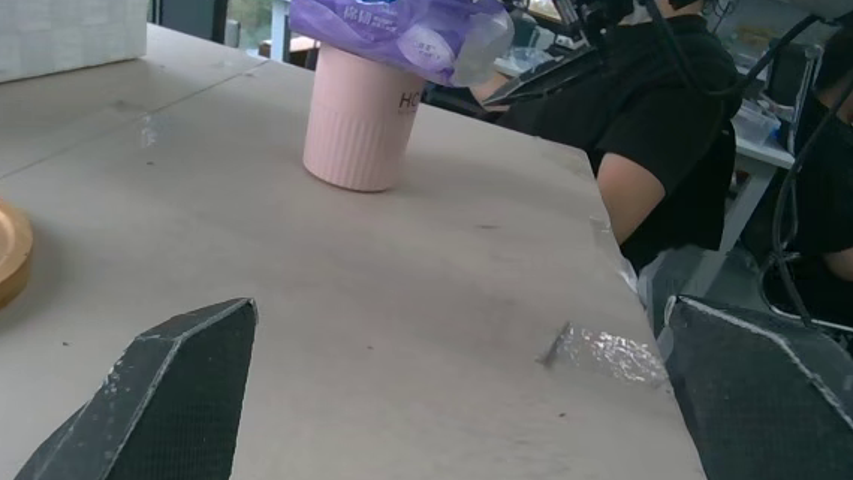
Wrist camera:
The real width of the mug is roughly 7 cm.
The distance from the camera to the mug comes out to 41 cm.
